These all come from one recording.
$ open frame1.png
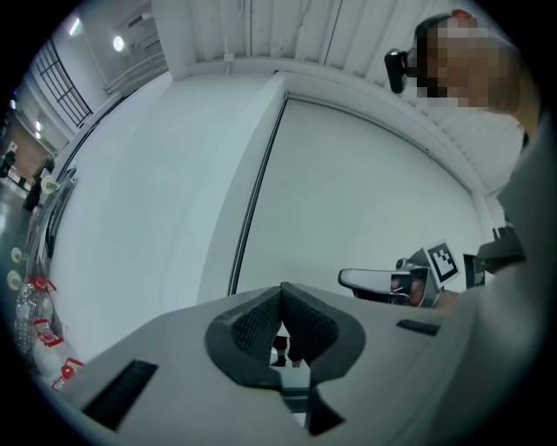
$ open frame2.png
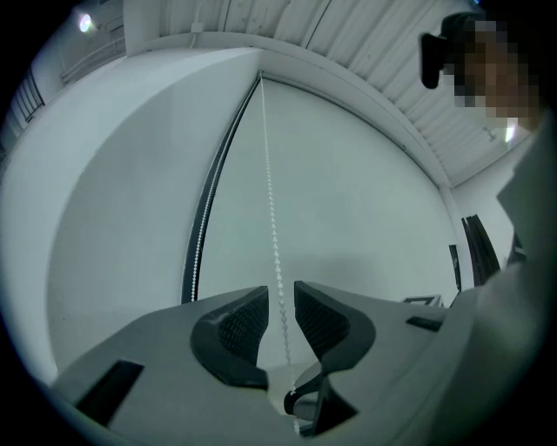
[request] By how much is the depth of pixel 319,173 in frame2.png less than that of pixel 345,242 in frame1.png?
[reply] 5.2 inches
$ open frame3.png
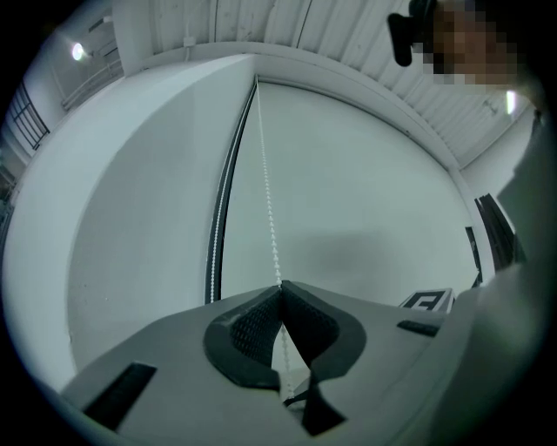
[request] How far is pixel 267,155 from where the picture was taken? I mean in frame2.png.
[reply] Roughly 13.1 inches
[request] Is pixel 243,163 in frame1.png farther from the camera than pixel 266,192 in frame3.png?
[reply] Yes
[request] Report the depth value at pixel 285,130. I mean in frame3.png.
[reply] Roughly 15.8 inches
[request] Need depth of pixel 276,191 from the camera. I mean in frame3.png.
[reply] Roughly 11.6 inches
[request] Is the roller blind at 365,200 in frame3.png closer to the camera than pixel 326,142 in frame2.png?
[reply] Yes
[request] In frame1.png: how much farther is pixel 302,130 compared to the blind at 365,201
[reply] Roughly 5.4 inches
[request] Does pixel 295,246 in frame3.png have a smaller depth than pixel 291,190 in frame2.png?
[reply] Yes
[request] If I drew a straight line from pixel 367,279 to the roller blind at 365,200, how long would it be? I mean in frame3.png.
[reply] Roughly 8.3 inches
